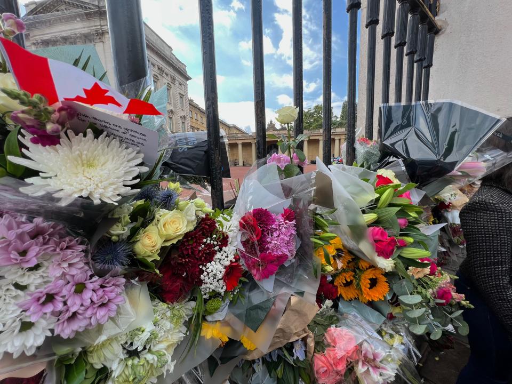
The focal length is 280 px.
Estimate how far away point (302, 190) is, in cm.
47.8
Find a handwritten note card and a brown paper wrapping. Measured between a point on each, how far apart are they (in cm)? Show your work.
Handwritten note card: at (118, 130), depth ≈ 31.5 cm
Brown paper wrapping: at (292, 327), depth ≈ 44.9 cm
Difference in the image plane ≈ 36.2 cm
Depth difference = 44.9 − 31.5 = 13.4 cm
Total distance = √(difference in the image plane² + depth difference²) = √(36.2² + 13.4²) = 38.6 cm
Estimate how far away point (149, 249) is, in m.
0.37
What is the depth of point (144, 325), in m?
0.36
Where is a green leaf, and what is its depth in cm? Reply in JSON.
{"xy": [13, 152], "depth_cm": 28.5}
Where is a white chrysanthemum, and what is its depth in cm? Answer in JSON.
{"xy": [82, 168], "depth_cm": 29.5}
